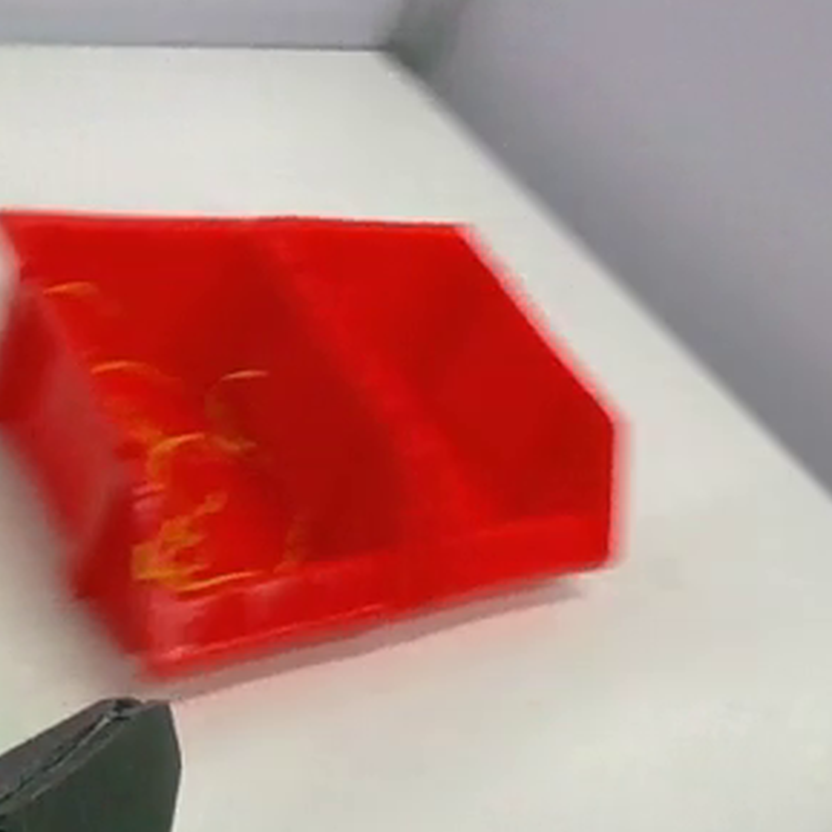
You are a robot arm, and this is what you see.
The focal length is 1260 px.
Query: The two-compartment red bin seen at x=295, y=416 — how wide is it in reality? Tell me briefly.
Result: 25.6 centimetres or so.
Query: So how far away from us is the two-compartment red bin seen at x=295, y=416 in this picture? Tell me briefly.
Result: Estimated at 52.1 centimetres.
